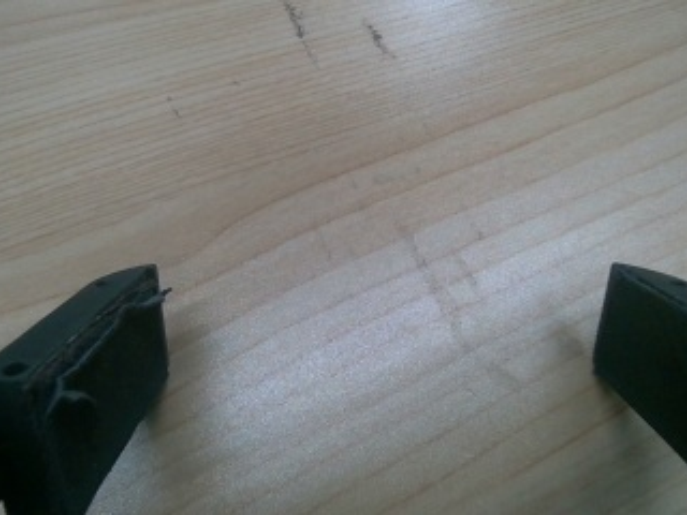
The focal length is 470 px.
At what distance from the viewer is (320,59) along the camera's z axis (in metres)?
0.137

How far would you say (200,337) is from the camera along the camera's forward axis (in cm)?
10.1

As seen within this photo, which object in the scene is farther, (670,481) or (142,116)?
(142,116)

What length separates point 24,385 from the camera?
0.052 m

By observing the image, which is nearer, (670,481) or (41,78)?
(670,481)

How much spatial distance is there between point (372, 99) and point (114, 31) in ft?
0.277

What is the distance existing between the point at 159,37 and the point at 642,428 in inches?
6.35

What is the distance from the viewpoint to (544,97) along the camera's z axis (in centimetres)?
13.1

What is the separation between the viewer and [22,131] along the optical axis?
0.125 m

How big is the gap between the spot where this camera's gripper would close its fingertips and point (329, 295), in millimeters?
12

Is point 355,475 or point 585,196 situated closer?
point 355,475

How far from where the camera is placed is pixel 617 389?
0.092m

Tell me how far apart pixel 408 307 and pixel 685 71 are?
11.0 cm

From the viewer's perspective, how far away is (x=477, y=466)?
0.091 metres

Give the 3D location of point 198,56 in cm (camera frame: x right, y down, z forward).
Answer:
(-4.3, -6.0, 13.7)

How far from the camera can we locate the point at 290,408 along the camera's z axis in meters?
0.095

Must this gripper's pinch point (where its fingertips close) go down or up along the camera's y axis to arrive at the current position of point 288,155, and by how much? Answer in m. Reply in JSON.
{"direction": "up", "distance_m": 0.034}

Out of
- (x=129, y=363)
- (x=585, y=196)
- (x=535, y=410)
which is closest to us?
(x=129, y=363)

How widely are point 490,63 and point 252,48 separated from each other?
7.1 cm

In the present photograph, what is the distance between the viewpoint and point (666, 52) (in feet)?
0.457

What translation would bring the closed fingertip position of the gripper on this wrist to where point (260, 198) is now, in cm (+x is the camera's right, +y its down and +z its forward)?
(-2.7, -2.2, 0.3)

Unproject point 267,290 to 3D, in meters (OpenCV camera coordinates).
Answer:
(-0.017, 0.008, 0.106)

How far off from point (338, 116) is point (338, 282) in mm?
49

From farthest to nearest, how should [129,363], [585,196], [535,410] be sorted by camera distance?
[585,196] → [535,410] → [129,363]

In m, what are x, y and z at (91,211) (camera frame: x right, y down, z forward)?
(-0.063, -0.012, 0.114)

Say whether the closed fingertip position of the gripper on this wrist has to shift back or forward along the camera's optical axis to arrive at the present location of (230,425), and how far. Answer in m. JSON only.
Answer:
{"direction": "back", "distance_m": 0.020}

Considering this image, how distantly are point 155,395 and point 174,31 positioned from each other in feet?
0.366
